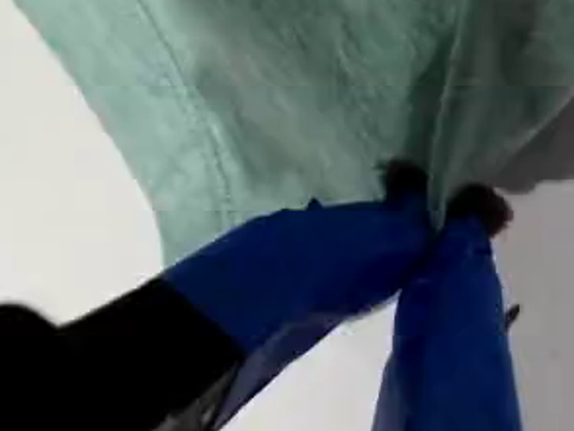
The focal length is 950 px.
Pixel [541, 318] sits 6 in from the camera.
Taking pixel [549, 313] as the reference, pixel [28, 277] is farther away by 3 in.
Pixel [516, 223] sits 6 in from the camera.
